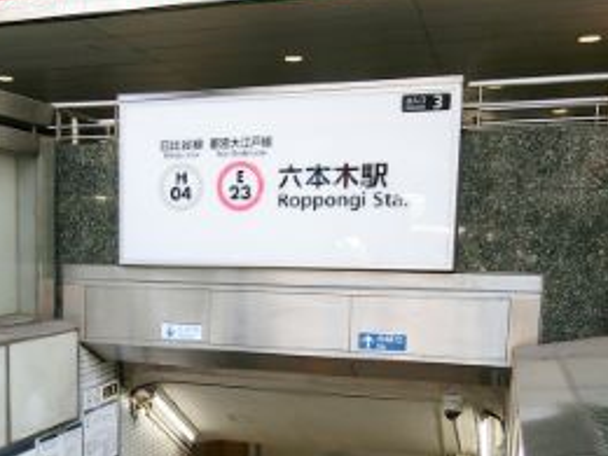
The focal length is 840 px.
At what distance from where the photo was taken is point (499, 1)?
6604mm

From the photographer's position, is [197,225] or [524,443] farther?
[197,225]

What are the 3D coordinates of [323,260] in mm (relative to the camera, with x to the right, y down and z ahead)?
(110, 219, 5395)

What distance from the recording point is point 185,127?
218 inches

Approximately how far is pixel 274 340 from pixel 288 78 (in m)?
4.63

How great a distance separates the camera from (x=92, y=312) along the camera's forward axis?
18.7 feet

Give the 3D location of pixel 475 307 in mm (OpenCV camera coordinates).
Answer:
(1037, 511, 5386)

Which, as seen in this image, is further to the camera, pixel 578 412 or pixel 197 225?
pixel 197 225

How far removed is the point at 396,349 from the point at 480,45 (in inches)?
145

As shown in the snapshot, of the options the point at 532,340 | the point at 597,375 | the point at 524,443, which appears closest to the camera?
the point at 524,443

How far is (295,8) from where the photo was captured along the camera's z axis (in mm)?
6718

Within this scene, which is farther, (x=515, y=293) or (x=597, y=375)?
(x=515, y=293)

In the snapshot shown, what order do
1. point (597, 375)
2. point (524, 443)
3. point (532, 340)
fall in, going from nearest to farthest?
point (524, 443) < point (597, 375) < point (532, 340)

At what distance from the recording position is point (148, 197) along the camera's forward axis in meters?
5.59

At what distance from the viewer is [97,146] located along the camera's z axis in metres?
5.87

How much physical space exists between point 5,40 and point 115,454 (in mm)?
3850

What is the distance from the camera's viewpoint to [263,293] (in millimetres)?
5501

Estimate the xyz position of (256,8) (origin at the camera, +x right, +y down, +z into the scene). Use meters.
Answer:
(-0.39, -1.62, 6.65)

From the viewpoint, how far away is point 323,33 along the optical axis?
24.6 feet

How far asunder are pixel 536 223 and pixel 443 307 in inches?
29.1

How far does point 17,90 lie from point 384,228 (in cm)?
633

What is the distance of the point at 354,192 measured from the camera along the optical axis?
535 cm

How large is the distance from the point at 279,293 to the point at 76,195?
5.31 ft
